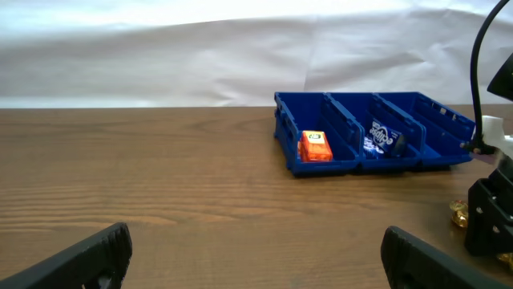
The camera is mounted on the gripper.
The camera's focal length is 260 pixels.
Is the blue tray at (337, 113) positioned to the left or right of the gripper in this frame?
right
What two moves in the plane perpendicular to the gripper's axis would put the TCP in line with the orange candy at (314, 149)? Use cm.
7.7 cm to the right and 10.6 cm down
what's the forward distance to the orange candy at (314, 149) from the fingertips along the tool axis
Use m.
approx. 0.280 m
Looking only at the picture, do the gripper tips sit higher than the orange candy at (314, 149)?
no
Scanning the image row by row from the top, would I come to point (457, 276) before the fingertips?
no
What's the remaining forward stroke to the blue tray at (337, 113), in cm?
approx. 34.4 cm
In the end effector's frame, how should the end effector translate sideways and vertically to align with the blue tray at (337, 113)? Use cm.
12.1 cm to the right and 7.1 cm down
